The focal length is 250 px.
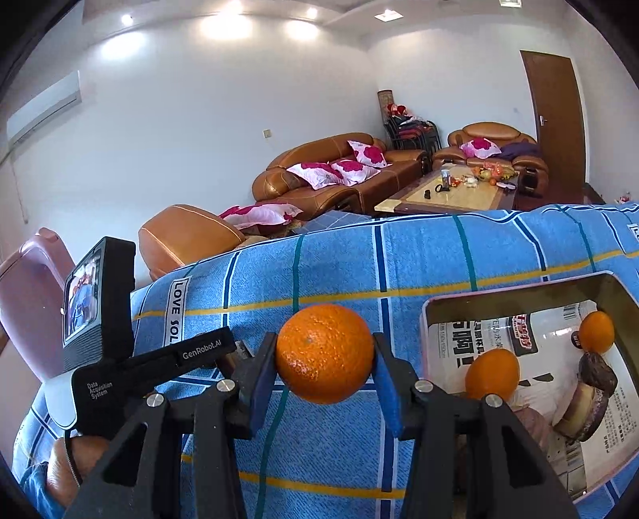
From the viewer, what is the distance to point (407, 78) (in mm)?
2885

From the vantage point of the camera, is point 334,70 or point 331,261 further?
point 334,70

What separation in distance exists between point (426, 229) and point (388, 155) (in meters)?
3.200

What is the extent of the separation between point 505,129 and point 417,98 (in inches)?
60.15

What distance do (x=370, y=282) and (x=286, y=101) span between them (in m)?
2.908

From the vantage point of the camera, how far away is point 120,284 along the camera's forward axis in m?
0.111

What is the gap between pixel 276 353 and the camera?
103 mm

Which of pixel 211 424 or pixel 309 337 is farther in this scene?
pixel 309 337

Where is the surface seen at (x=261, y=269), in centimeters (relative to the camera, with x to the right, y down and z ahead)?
(-6.0, -0.5, 24.0)

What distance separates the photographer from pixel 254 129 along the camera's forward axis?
2.133 meters

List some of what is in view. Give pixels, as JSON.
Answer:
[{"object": "open tin box", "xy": [519, 286]}]

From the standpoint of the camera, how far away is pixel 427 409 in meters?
0.063

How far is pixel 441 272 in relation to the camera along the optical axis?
0.616 ft

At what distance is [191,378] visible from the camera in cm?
20.0

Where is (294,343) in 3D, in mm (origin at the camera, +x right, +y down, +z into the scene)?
(-12, 29, 100)

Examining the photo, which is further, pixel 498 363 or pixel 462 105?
pixel 462 105

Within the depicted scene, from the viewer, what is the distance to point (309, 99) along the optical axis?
2465 mm

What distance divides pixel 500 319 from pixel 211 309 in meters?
0.270
